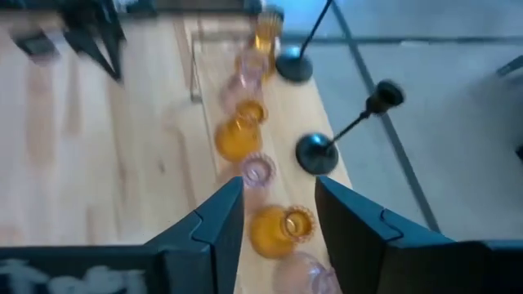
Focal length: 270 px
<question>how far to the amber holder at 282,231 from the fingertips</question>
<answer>20.8 cm</answer>
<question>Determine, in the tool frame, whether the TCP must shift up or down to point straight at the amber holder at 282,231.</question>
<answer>down</answer>
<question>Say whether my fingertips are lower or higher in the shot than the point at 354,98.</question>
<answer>lower</answer>
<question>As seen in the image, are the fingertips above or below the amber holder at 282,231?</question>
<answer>above</answer>
